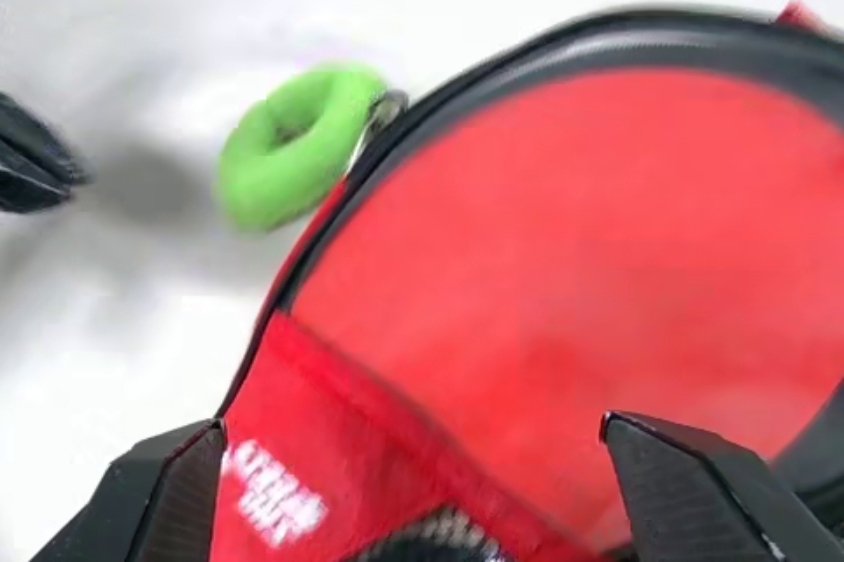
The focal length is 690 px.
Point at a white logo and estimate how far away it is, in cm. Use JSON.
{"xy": [277, 506], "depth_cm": 16.9}
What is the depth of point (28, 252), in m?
0.328
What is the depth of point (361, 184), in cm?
21.6
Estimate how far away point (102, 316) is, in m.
0.287
